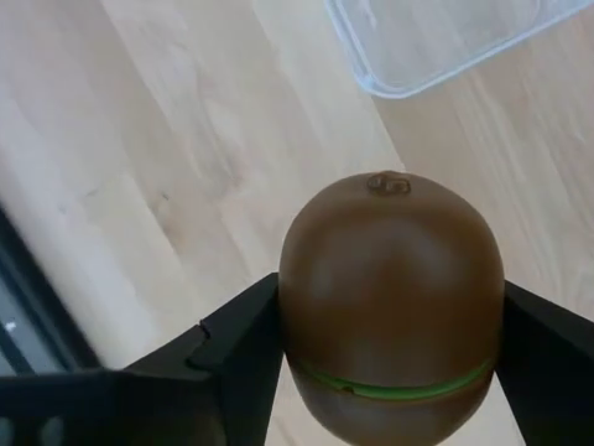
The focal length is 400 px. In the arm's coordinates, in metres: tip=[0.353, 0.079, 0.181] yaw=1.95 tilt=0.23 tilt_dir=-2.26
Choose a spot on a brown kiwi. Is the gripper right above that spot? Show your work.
Brown kiwi: at (390, 291)
Going straight down, the gripper lands at: (391, 297)
Error right in the picture ≈ 0.000 m
Error up in the picture ≈ 0.012 m
Picture right, in the arm's axes = (cos(yaw), sin(yaw)) = (cos(1.95), sin(1.95)) = (-0.370, 0.929)
Picture up, in the arm's axes = (-sin(yaw), cos(yaw)) = (-0.929, -0.370)
Move = error right × picture right + error up × picture up = 0.000 × (-0.370, 0.929) + 0.012 × (-0.929, -0.370) = (-0.011, -0.004) m
Goal = tip + move = (0.353, 0.079) + (-0.011, -0.004) = (0.342, 0.075) m
Distance to move = √((-0.011)² + (-0.004)²) = 0.012 m
Lined up (within 0.02 m)? 0.012 < 0.02, so yes
